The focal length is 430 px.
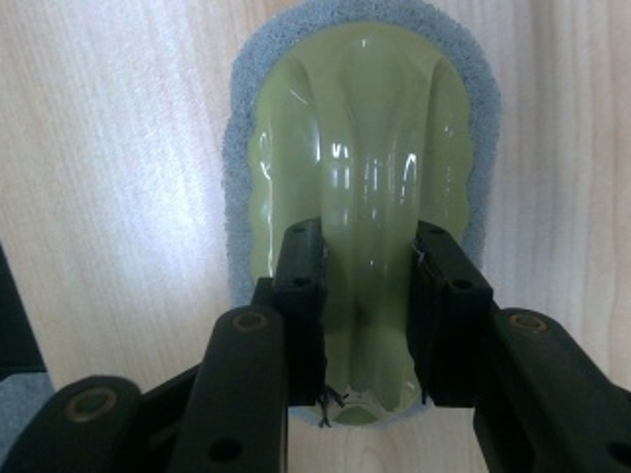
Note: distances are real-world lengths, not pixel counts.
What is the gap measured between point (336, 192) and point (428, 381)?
0.041 meters

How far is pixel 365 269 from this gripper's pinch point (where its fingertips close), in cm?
2.1

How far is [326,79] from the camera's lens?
86 mm

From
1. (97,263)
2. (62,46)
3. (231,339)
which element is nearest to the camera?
(231,339)

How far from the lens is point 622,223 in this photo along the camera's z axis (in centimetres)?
17.1

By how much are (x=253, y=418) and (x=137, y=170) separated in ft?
0.424

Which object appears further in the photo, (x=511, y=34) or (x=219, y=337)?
(x=511, y=34)

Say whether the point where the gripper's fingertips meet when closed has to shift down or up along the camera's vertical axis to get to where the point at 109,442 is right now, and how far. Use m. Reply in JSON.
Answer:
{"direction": "down", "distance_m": 0.019}

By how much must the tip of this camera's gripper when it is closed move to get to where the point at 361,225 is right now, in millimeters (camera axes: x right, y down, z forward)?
(-1, -9, -23)

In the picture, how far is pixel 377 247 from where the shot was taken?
9.0 centimetres

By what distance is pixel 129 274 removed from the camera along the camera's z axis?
16.9 cm

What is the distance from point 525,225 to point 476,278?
0.108 meters

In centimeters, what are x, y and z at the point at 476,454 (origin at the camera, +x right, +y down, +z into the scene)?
(7.5, 10.2, 19.8)

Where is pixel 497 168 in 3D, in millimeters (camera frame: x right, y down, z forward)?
(70, -26, 163)

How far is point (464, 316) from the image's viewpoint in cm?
7.6

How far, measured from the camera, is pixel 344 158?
8.7 centimetres

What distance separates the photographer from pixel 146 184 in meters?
0.160

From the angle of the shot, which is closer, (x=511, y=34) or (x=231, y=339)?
(x=231, y=339)

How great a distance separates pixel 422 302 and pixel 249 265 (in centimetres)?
8.8

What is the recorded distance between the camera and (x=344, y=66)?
86mm

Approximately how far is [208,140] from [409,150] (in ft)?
0.300

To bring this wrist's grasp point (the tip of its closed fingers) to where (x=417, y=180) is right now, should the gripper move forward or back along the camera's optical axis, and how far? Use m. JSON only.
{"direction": "back", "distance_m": 0.022}

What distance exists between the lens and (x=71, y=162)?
15.7 cm

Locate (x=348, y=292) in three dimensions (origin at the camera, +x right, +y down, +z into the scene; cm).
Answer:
(0.7, 1.2, 9.2)

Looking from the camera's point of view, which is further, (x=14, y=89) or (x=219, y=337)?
(x=14, y=89)

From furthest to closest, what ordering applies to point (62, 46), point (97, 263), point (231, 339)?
point (97, 263), point (62, 46), point (231, 339)

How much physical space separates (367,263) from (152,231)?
10.4cm
